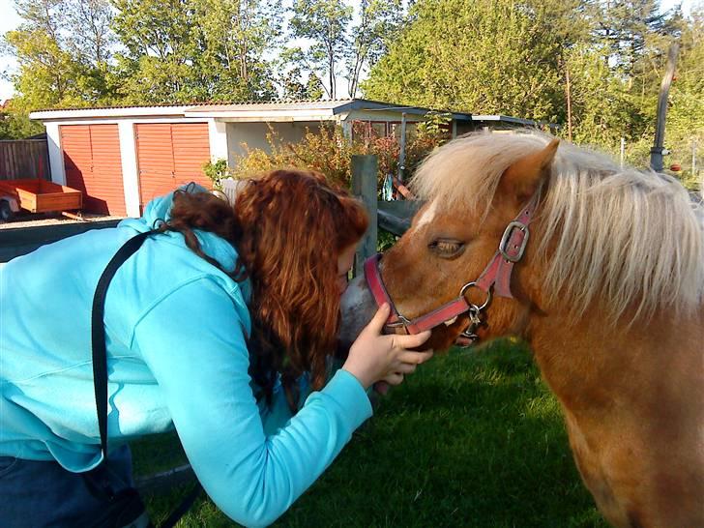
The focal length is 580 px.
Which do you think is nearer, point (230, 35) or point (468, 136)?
point (468, 136)

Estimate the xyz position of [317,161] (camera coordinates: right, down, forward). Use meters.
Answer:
(-0.46, -1.38, 7.76)

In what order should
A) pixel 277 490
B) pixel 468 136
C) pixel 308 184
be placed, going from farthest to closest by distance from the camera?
pixel 468 136
pixel 308 184
pixel 277 490

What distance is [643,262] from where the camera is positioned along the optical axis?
67.9 inches

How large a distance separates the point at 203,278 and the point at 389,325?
75cm

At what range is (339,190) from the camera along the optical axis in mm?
1689

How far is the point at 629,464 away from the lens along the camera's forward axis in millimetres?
1770

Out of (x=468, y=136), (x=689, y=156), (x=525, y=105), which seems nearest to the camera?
(x=468, y=136)

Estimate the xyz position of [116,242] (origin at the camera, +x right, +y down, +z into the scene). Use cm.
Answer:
(-60, -6, 147)

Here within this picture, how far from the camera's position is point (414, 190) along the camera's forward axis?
214 cm

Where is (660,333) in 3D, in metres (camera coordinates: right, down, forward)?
(0.93, 0.21, 1.74)

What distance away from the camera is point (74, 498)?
153 centimetres

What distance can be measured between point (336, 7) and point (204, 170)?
3536 cm

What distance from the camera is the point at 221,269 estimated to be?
4.40 feet

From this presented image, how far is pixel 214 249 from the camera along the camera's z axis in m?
1.40

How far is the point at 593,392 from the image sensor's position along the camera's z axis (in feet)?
5.97

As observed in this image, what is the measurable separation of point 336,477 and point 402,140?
29.2 feet

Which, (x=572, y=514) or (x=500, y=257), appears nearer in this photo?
(x=500, y=257)

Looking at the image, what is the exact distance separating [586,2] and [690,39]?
9317mm

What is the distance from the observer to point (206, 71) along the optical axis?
108ft

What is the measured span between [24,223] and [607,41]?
33108mm

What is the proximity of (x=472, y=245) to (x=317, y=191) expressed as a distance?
1.86 feet

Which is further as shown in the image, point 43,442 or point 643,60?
point 643,60
